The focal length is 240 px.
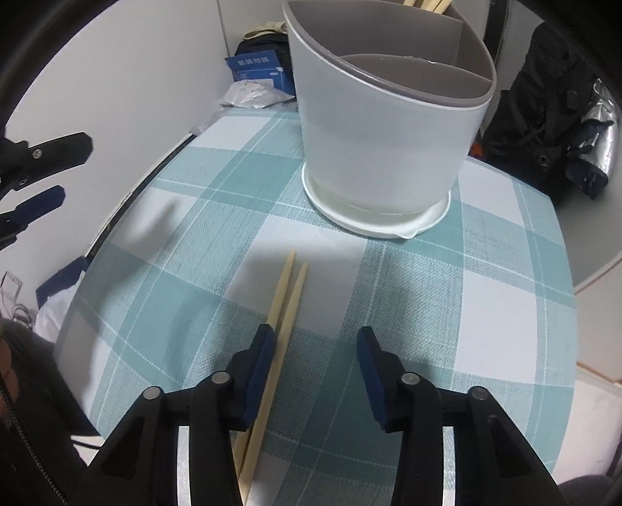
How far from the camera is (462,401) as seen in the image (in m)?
0.065

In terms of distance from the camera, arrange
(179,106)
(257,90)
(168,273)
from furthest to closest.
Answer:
(257,90)
(179,106)
(168,273)

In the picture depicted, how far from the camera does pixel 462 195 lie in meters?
0.179

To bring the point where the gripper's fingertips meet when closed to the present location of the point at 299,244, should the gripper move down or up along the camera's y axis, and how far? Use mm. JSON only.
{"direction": "up", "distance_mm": 53}

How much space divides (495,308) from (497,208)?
0.105m

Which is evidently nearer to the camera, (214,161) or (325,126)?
(325,126)

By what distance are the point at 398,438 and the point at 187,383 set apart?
0.122m

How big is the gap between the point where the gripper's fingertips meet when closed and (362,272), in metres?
0.047

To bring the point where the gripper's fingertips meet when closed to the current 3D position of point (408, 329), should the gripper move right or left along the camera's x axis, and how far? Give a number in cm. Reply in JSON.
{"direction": "right", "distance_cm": 5.1}

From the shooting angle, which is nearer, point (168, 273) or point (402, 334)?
point (402, 334)

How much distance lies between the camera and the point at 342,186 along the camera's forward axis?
0.128m

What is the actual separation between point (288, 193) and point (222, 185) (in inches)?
2.45

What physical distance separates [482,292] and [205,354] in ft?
0.596

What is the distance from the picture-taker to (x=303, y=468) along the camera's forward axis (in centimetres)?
9.3

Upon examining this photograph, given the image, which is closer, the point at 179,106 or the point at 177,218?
the point at 177,218

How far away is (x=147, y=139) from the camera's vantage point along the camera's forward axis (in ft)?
2.234

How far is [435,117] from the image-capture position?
0.240 ft

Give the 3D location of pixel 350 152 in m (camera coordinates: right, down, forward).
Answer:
(0.016, -0.056, 0.104)

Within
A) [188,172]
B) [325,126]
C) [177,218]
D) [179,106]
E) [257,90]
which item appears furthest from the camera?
[257,90]

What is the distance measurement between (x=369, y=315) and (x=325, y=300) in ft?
0.087

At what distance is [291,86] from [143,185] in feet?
2.740

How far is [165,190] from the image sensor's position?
0.191 m

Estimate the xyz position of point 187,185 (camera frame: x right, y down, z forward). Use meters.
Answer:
(-0.122, -0.079, 0.192)

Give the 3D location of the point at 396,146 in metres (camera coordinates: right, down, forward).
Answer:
(0.035, -0.054, 0.091)

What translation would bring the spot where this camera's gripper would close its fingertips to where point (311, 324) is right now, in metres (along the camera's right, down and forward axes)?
(-0.005, -0.006, 0.003)

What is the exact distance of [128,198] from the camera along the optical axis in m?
0.710

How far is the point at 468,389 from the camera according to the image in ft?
0.352
